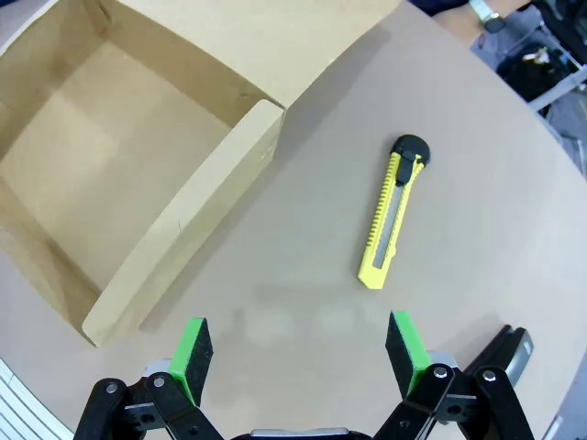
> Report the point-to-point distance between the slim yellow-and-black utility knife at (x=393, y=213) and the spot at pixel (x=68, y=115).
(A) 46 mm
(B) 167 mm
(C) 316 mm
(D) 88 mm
C
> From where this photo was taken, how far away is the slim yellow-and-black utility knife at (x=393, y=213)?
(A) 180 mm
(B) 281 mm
B
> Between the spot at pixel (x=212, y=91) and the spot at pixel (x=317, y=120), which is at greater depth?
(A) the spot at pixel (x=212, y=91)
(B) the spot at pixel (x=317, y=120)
B
